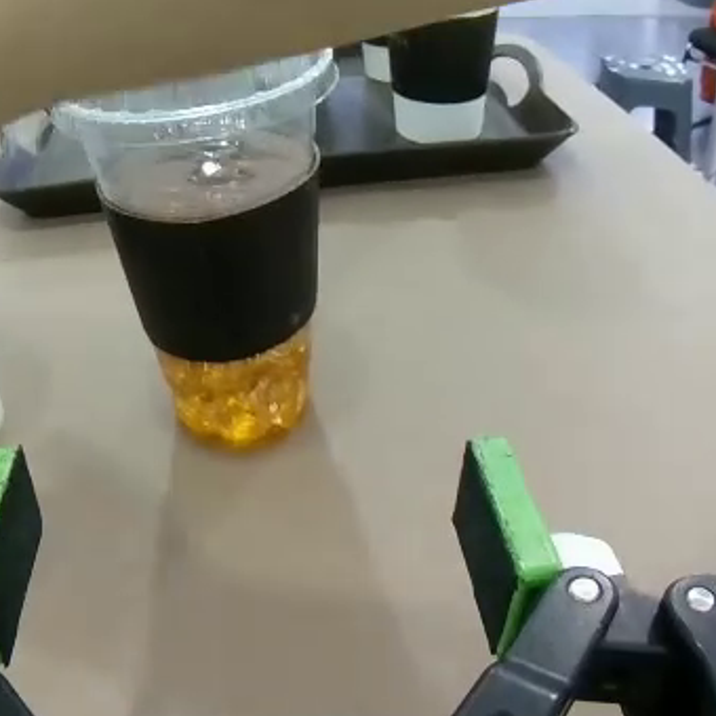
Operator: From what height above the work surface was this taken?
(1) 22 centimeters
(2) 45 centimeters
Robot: 1
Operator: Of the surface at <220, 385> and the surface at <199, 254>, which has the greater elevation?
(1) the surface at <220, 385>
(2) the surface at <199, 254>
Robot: 2
